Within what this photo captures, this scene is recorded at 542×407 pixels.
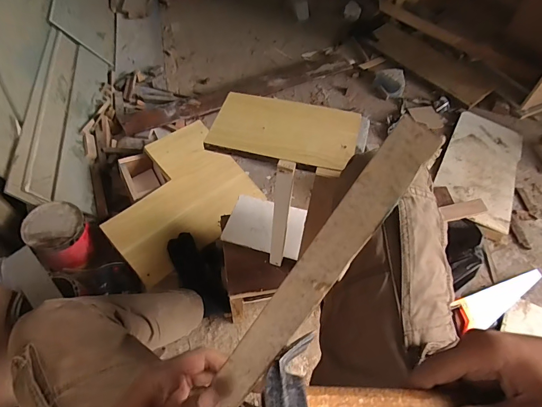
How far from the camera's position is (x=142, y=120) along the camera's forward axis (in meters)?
1.32

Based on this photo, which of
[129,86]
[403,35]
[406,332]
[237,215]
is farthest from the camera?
[403,35]

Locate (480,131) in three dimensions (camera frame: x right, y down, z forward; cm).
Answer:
(86.4, -29.6, 142.6)

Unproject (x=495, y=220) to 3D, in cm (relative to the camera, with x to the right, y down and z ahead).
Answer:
(75.5, 5.8, 116.2)

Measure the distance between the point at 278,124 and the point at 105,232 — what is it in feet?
2.03

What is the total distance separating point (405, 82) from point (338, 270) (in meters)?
1.57

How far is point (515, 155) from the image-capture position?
1.35 metres

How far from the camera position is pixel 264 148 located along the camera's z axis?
1.913 feet

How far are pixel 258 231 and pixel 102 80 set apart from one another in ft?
3.66

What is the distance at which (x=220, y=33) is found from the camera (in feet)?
5.96

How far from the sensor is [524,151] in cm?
137.0

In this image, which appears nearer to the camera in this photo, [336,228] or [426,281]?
[336,228]

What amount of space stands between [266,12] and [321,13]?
0.998ft

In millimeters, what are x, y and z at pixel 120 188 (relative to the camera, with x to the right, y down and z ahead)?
(-523, -51, 1204)

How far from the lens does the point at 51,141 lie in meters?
1.13

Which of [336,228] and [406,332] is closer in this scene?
[336,228]

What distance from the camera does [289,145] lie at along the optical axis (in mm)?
590

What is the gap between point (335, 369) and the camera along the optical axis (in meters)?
0.40

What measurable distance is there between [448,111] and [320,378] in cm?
143.5

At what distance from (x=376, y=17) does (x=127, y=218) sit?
66.21 inches

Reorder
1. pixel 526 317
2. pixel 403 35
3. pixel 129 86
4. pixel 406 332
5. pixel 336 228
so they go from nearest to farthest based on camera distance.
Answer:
pixel 336 228 < pixel 406 332 < pixel 526 317 < pixel 129 86 < pixel 403 35

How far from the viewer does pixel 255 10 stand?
1.95 metres

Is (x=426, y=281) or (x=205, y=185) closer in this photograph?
(x=426, y=281)
